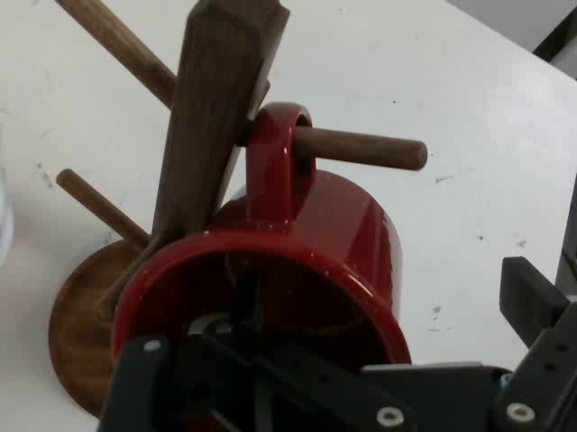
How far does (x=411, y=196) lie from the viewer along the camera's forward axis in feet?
1.724

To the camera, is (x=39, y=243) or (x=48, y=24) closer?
(x=39, y=243)

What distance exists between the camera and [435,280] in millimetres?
493

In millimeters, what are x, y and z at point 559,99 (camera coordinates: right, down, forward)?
(324, -139, 659)

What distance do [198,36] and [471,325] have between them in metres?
0.413

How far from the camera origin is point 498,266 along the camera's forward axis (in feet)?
1.706

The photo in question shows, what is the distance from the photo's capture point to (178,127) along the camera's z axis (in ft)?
0.570

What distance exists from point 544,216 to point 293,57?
0.305 metres

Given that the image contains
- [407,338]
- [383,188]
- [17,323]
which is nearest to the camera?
[17,323]

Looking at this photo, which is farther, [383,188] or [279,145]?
[383,188]

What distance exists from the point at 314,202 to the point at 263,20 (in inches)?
2.59

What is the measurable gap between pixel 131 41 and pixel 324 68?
410mm

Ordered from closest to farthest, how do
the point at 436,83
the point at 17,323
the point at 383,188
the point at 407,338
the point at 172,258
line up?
the point at 172,258 < the point at 17,323 < the point at 407,338 < the point at 383,188 < the point at 436,83

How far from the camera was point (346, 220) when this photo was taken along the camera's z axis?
0.598ft

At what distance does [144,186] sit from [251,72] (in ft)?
1.036

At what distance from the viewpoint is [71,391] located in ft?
1.185

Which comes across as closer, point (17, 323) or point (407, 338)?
point (17, 323)

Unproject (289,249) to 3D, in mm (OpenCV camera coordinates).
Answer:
(0, 10, 156)

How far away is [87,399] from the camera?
363mm

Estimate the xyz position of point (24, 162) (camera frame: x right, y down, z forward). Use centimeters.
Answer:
(-20.3, -4.1, 42.2)

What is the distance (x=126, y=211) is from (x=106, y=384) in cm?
13.3

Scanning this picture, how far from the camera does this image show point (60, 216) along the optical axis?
1.355 ft

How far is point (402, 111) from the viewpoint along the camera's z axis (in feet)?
1.872
